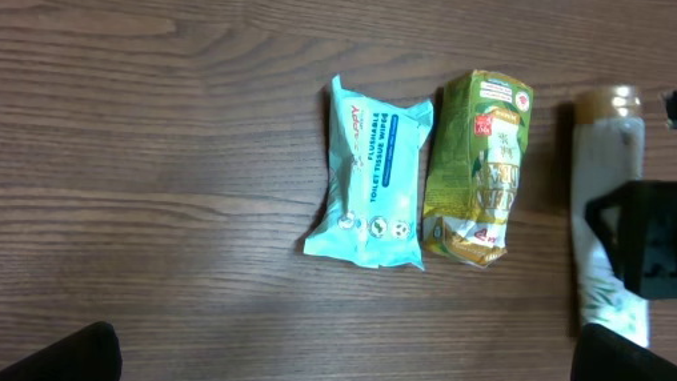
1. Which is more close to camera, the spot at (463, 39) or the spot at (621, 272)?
the spot at (621, 272)
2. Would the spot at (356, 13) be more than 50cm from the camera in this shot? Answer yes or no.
no
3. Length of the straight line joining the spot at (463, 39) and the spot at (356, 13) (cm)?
about 9cm
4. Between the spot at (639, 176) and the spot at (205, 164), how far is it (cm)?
about 32cm
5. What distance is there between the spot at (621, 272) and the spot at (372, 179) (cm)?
about 17cm
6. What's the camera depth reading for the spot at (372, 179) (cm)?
about 29cm
